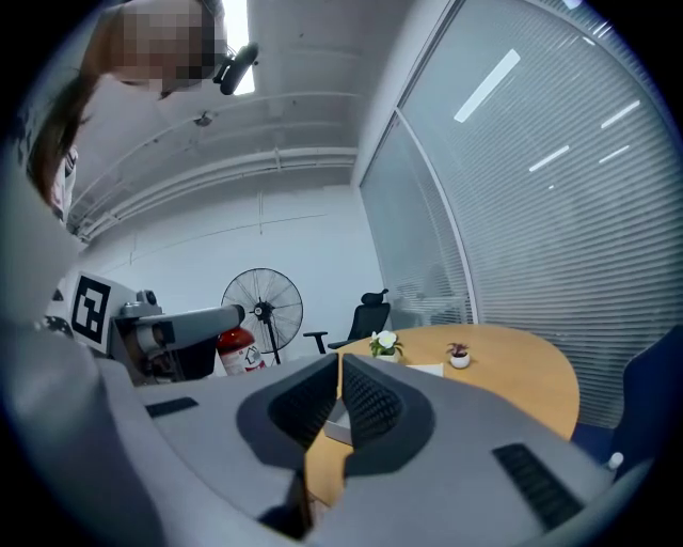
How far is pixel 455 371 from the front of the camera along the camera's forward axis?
0.415 meters

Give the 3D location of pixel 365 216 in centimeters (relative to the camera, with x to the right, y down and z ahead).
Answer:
(27.3, -74.5, 197.8)

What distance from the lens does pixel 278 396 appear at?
0.057 m

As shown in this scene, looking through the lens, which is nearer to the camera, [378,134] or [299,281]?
[378,134]

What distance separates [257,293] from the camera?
144.4 centimetres

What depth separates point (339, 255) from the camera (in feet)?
6.410

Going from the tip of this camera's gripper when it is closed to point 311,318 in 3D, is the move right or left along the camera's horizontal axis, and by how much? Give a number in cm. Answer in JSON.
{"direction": "left", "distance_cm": 37.4}

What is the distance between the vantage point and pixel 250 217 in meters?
1.927

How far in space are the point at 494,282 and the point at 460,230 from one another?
33.2cm

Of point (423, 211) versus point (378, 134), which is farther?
point (378, 134)

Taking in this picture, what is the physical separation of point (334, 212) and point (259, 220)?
1003 mm

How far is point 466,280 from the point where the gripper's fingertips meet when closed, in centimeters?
93.8

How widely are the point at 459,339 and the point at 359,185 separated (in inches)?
78.28

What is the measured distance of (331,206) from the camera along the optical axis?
2077 millimetres

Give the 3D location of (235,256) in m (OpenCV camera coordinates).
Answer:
(-1.380, -0.226, 1.814)

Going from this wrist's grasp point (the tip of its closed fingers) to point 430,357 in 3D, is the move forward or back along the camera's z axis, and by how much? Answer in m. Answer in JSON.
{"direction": "forward", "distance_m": 0.449}

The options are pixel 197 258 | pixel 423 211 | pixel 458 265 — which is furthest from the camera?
pixel 197 258

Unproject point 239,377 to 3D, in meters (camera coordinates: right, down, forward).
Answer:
(-0.052, 0.051, 0.064)

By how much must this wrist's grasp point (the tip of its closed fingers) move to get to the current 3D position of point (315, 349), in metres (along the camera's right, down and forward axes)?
(-0.326, 0.817, 1.647)

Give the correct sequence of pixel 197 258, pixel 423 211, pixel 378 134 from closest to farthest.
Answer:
pixel 423 211, pixel 378 134, pixel 197 258

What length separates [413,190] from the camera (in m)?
1.065

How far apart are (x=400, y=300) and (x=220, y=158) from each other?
3.184 meters

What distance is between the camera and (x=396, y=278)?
153.9cm

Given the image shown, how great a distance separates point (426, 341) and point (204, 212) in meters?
2.996

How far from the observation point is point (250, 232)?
1.891 meters

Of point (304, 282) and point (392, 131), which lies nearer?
point (392, 131)

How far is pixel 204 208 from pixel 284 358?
94.71 inches
